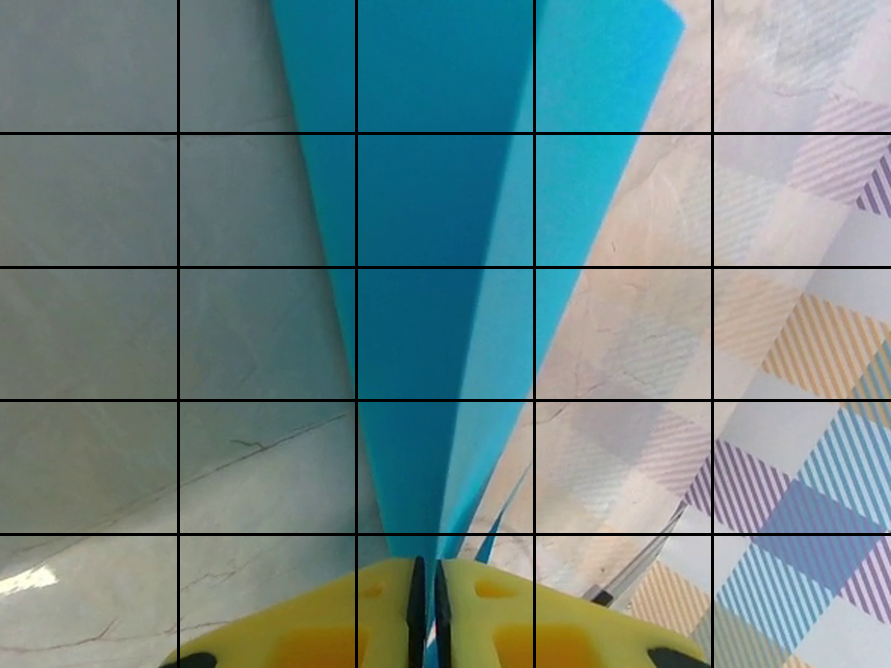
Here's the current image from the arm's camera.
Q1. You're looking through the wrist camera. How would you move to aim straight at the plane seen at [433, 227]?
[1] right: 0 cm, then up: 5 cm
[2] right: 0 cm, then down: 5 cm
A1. 1

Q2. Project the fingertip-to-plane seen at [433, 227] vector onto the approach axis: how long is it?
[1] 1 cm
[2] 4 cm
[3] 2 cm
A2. 3

